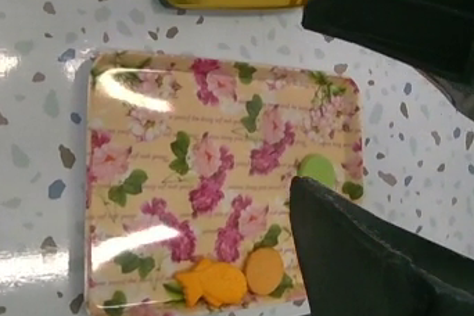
The true width of the fish-shaped cookie is 3.8 cm.
Relative to the camera, the fish-shaped cookie sits at a depth of 44.7 cm.
The real-world length of the fish-shaped cookie comes to approximately 6.0 cm.
